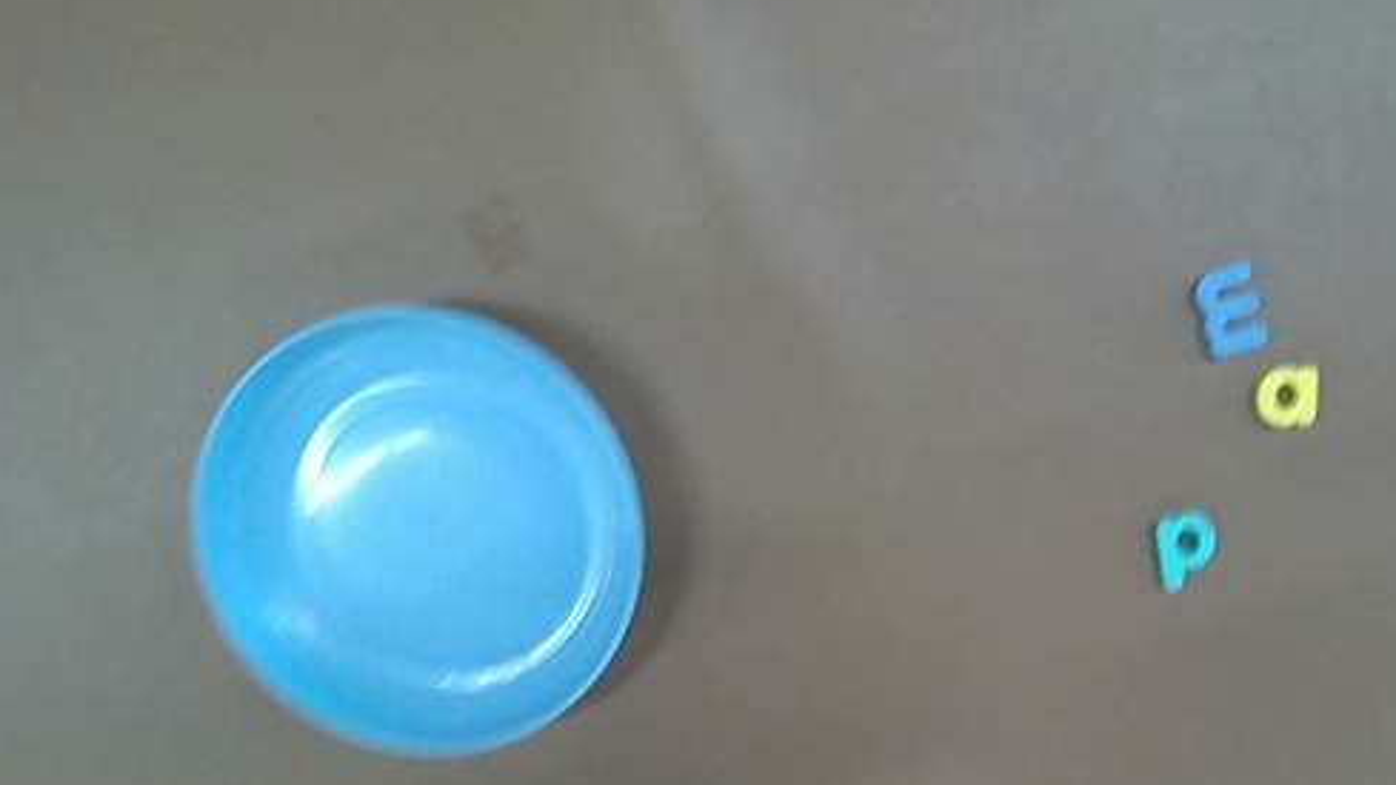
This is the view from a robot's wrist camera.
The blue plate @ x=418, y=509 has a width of 19.6 centimeters.
